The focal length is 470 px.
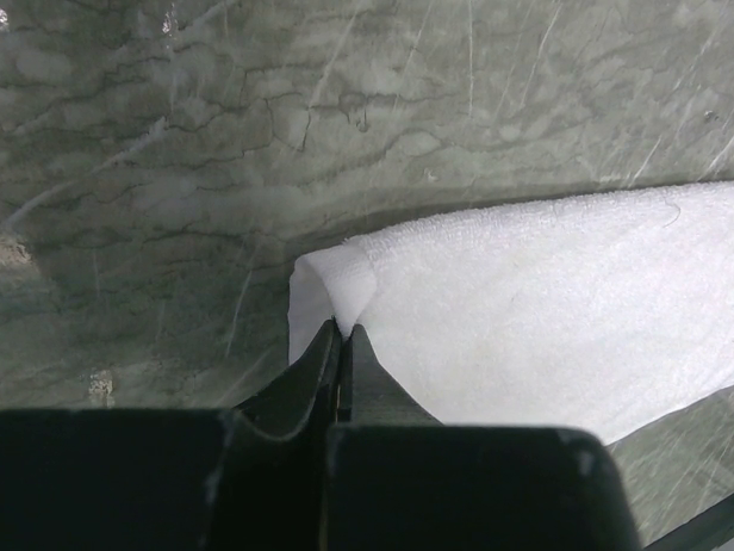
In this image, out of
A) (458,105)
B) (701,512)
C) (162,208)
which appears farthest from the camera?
(701,512)

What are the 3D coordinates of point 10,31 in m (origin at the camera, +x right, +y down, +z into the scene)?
(-0.076, -0.052, 0.098)

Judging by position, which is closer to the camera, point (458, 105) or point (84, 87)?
point (84, 87)

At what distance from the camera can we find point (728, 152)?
24.6 cm

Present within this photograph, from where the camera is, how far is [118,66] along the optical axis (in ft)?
0.36

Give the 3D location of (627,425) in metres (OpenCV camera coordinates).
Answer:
(0.179, 0.103, 0.318)

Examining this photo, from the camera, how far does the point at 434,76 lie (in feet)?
0.49

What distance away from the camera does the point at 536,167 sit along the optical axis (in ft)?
0.61

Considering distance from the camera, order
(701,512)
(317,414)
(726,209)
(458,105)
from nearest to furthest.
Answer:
1. (317,414)
2. (458,105)
3. (726,209)
4. (701,512)

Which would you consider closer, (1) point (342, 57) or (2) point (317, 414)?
(2) point (317, 414)

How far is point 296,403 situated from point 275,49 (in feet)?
0.31

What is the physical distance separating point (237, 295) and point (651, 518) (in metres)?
0.50

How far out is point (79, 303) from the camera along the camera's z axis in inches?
5.02

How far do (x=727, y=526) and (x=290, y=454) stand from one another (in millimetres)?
806

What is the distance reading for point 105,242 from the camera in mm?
124

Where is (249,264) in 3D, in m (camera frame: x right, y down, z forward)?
(-0.037, -0.004, 0.146)

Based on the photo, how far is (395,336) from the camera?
186 mm

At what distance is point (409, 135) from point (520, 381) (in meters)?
0.15

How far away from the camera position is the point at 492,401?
0.24 m

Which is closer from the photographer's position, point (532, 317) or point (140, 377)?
point (140, 377)

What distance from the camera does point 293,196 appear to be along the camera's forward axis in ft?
0.47

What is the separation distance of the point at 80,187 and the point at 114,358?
52 millimetres

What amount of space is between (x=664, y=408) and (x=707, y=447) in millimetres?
170
